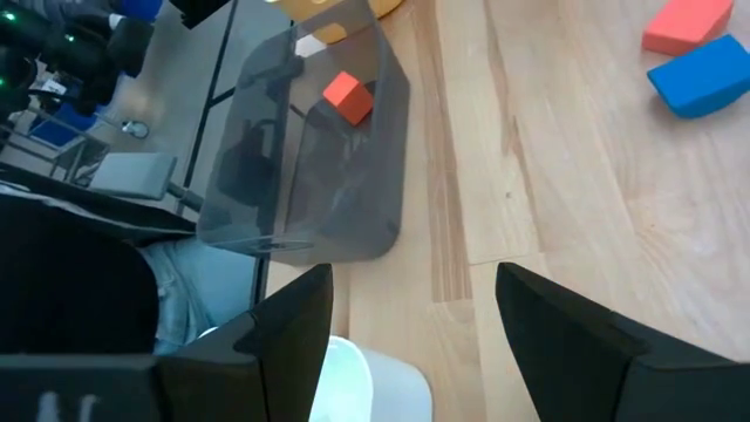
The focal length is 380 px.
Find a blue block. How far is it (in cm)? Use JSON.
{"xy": [701, 81], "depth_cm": 19.6}
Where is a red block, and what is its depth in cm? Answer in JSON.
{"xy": [347, 94], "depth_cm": 32.3}
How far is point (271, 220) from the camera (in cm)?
35.9
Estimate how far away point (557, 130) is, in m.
0.25
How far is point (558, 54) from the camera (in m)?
0.27
